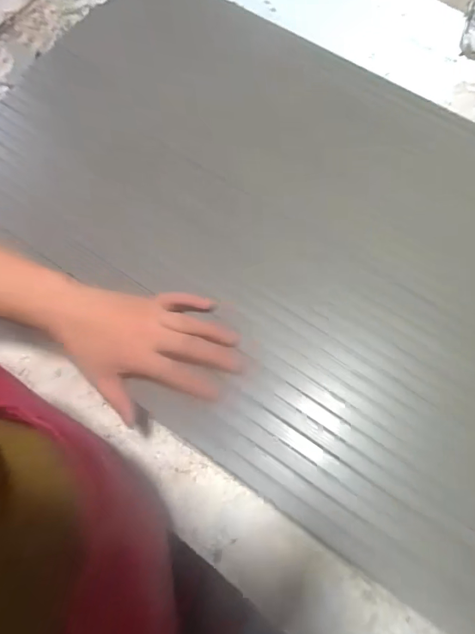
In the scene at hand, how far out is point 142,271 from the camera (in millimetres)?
459

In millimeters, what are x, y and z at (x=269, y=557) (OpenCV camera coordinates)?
(37, 231, 398)

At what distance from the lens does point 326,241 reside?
1.451 ft

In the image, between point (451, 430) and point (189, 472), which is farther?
point (189, 472)

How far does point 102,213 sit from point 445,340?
0.400m

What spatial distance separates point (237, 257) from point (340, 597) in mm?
349

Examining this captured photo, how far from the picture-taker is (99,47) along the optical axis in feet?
1.971

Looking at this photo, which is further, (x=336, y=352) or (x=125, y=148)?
(x=125, y=148)

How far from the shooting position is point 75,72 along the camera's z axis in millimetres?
589

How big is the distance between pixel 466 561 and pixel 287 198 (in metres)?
0.400

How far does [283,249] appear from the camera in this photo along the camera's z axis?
449 millimetres

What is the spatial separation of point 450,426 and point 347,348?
12.2 cm

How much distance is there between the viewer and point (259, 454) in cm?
37.3

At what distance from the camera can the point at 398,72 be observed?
58.4cm

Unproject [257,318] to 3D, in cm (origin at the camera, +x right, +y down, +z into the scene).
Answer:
(2.7, 0.2, 42.3)

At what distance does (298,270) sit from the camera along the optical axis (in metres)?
0.438

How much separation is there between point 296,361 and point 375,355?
0.078 m

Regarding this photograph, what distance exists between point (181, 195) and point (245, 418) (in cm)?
26.7

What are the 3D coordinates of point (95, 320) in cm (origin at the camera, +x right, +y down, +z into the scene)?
(-11.5, 0.3, 39.5)

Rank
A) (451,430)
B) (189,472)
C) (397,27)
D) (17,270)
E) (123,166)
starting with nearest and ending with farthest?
(451,430) < (17,270) < (189,472) < (123,166) < (397,27)

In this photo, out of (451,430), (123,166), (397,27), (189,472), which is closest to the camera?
(451,430)

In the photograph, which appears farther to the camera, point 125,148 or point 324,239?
point 125,148

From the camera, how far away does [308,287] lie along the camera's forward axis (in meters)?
0.430
